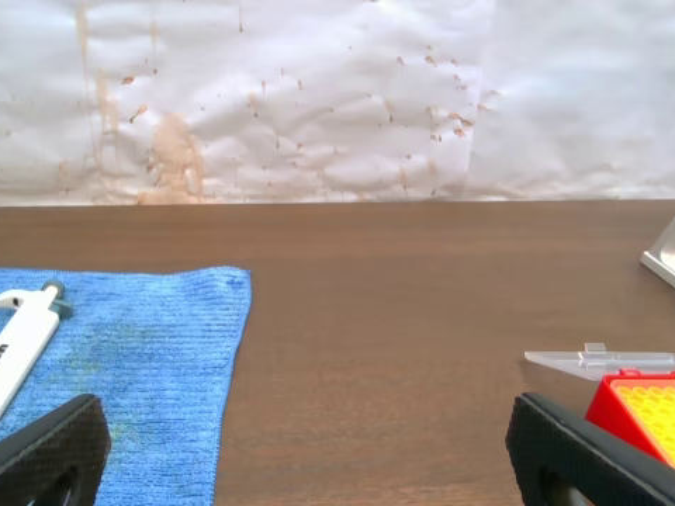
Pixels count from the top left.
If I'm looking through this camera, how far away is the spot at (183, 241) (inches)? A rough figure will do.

20in

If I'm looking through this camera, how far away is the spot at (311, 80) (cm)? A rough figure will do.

56cm

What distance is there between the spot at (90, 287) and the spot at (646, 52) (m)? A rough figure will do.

0.72m

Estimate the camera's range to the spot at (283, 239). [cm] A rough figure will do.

53cm

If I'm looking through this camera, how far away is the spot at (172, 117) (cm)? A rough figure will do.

56cm

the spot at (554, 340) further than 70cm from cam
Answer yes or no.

no

